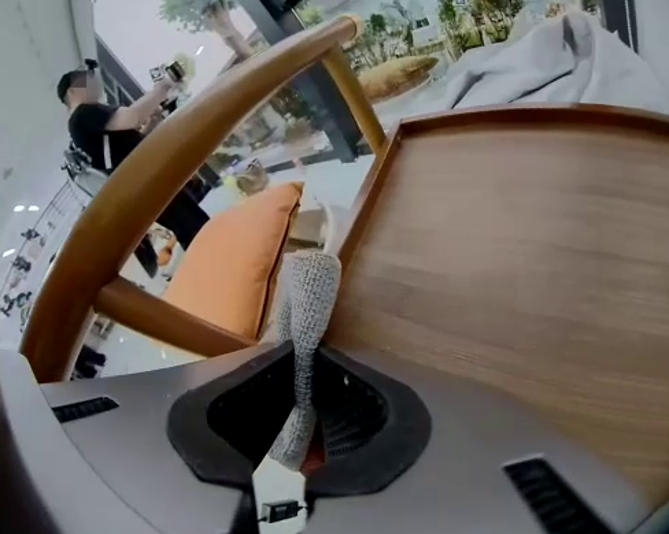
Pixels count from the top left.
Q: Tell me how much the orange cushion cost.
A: Can't tell from the photo.
Q: How far into the scene is the grey knitted cloth located at <309, 292>, counting from the camera, in m?
A: 0.102
Q: the depth at the spot at pixel <466, 247>, in m?
A: 0.116
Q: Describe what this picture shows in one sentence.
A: A gripper holds a piece of grey textured fabric beside a wooden tray-like surface and a wooden-framed chair with an orange cushion, while a person in black stands near large windows in the background.
Q: Which is nearer to the camera, would you say: the spot at pixel <139, 148> or the spot at pixel <439, 169>?
A: spot at pixel <139, 148>
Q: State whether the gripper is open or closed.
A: Closed on the grey fabric.
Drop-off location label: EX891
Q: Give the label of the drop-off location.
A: EX891
